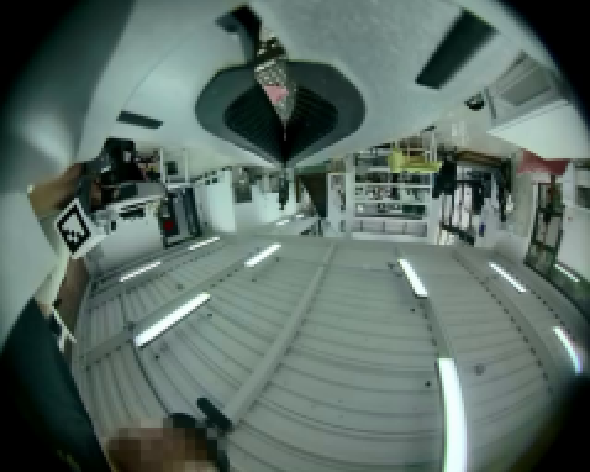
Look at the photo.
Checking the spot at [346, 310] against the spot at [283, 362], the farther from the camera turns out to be the spot at [346, 310].
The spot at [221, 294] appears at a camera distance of 2.4 m.
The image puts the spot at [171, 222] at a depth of 4.9 m.
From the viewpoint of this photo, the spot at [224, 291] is 2.5 m away.
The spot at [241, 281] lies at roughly 2.9 m from the camera.
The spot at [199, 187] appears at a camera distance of 5.0 m.
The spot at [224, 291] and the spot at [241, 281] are 0.4 m apart.
